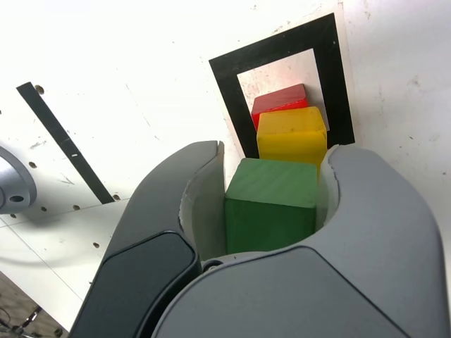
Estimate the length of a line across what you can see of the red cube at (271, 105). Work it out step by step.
Physical span ≈ 4.5 cm
Edges: (251, 115), (304, 91)
Span in pixels = √((304 - 251)² + (115 - 91)²) = 58 px
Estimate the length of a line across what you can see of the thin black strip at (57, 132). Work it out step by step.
Physical span ≈ 14.9 cm
Edges: (22, 84), (109, 202)
Span in pixels = √((109 - 22)² + (202 - 84)²) = 147 px
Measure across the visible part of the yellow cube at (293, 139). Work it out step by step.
Physical span ≈ 3.8 cm
Edges: (257, 139), (326, 139)
Span in pixels = 326 - 257 = 69 px
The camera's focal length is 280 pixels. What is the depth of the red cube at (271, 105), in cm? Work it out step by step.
Depth = focal length × physical span / span in pixels = 280 × 4.5 / 58 = 21.7 cm
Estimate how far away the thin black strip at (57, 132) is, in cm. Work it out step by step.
Depth = focal length × physical span / span in pixels = 280 × 14.9 / 147 = 28.4 cm
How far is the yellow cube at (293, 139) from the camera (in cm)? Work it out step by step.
Depth = focal length × physical span / span in pixels = 280 × 3.8 / 69 = 15.4 cm
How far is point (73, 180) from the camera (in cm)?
31.9
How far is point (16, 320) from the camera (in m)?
2.178
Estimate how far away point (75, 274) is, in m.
0.429
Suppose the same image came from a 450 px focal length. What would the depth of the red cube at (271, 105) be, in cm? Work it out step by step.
Depth = focal length × physical span / span in pixels = 450 × 4.5 / 58 = 34.9 cm
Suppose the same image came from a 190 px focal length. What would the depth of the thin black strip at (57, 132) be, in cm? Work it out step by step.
Depth = focal length × physical span / span in pixels = 190 × 14.9 / 147 = 19.3 cm
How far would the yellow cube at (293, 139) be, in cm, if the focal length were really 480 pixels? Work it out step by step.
Depth = focal length × physical span / span in pixels = 480 × 3.8 / 69 = 26.4 cm
